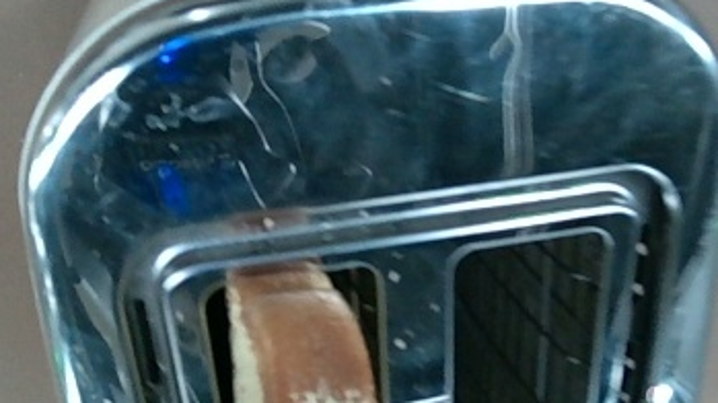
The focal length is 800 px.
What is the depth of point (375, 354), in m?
0.175
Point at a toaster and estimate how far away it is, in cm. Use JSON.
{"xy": [468, 120], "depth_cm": 15.3}
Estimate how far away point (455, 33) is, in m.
0.146
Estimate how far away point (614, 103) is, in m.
0.159
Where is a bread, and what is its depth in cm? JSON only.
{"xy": [303, 377], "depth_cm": 12.9}
